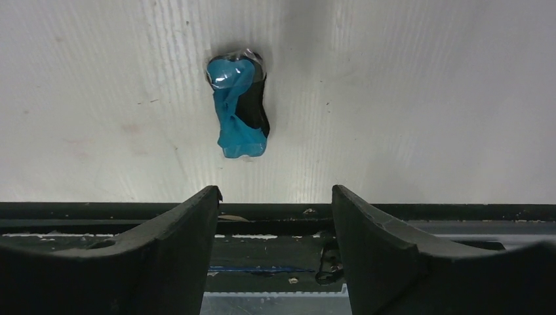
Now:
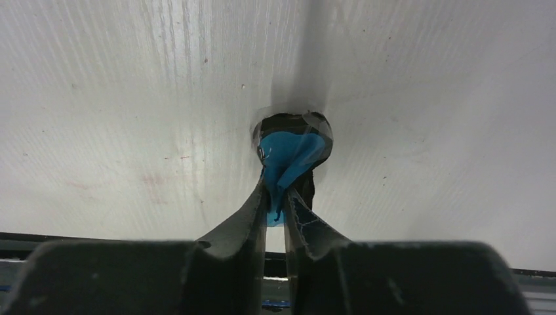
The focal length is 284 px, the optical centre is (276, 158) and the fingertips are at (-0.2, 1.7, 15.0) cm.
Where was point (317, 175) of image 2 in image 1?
[270, 107]
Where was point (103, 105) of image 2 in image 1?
[83, 55]
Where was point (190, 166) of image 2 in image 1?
[160, 109]
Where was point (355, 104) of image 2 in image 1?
[281, 29]
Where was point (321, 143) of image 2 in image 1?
[251, 66]
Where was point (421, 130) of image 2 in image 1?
[344, 49]
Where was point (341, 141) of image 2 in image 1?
[280, 68]
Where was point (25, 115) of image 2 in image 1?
[22, 72]
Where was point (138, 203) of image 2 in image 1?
[122, 156]
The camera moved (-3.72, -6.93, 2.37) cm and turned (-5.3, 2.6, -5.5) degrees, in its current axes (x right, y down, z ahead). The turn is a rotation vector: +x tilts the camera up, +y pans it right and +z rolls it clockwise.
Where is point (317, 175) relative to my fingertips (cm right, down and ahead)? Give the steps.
Same point in image 1: (270, 107)
Lens distortion: small
Corrected for the turn = (270, 107) rotated by (5.3, -2.6, 5.5) degrees = (263, 78)
Disparity in y = 78 - 175 = -97 px
Pixels from centre = 78 - 158 = -80 px
Depth = (focal length * move down - pixels from centre * move ahead) / disparity = (284 * (-6.93) - (-80) * 2.37) / (-97) = (-1968.12 - (-189.6)) / (-97) = -1778.52 / (-97) = 18.3 cm
Right of the camera = (x - centre x) * depth / focal length = (317 - 276) * 18.3 / 284 = 2.6 cm
Down from the camera = (y - centre y) * depth / focal length = (175 - 158) * 18.3 / 284 = 1.1 cm
Offset = (right, down, depth) - fingertips = (2.6, 1.1, 18.3) - (-0.2, 1.7, 15.0) = (2.8, -0.6, 3.3) cm
Between the fingers? no
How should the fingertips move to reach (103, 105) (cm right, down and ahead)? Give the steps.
Same point in image 1: (83, 55)
Lens distortion: small
Corrected for the turn = (83, 55) rotated by (5.3, -2.6, 5.5) degrees = (68, 0)
Disparity in y = 0 - 105 = -105 px
Pixels from centre = 0 - 158 = -158 px
Depth = (focal length * move down - pixels from centre * move ahead) / disparity = (284 * (-6.93) - (-158) * 2.37) / (-105) = (-1968.12 - (-374.46)) / (-105) = -1593.66 / (-105) = 15.2 cm
Right of the camera = (x - centre x) * depth / focal length = (103 - 276) * 15.2 / 284 = -9.3 cm
Down from the camera = (y - centre y) * depth / focal length = (105 - 158) * 15.2 / 284 = -2.8 cm
Offset = (right, down, depth) - fingertips = (-9.3, -2.8, 15.2) - (-0.2, 1.7, 15.0) = (-9.1, -4.5, 0.2) cm
Between the fingers? no
